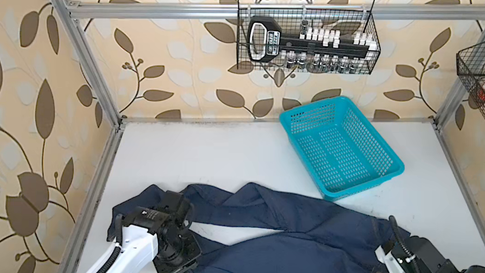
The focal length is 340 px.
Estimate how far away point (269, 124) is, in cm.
123.6
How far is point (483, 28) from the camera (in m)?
0.993
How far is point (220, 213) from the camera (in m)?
0.989
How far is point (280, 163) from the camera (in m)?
1.107
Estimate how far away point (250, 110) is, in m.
1.241
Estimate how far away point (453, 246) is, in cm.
93.2
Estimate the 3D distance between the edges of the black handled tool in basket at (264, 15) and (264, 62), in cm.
11.8
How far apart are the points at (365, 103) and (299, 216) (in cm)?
51.1
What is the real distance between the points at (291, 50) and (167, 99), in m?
0.520
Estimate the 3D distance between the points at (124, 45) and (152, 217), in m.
0.652
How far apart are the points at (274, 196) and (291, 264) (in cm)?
20.4
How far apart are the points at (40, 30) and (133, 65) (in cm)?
28.2
